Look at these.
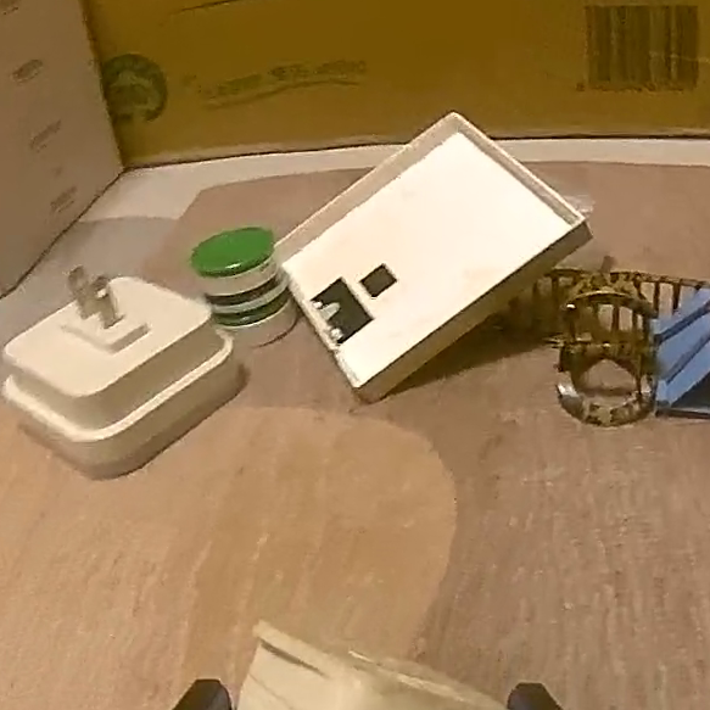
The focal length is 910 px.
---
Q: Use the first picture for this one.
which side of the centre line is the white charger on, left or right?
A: Left.
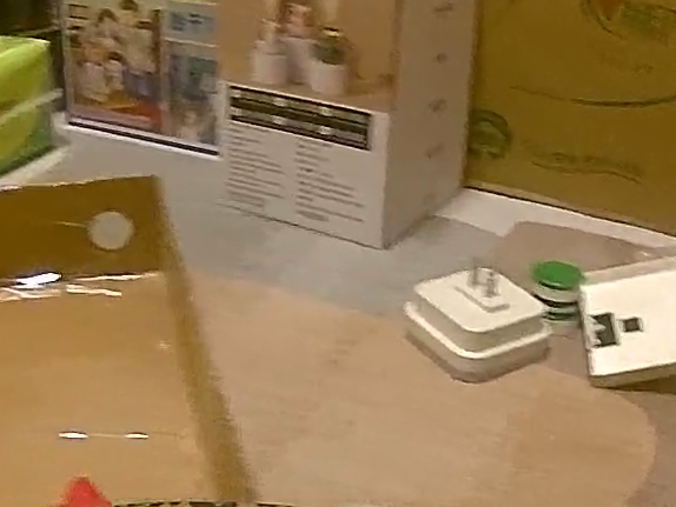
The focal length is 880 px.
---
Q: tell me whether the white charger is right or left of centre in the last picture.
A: Right.
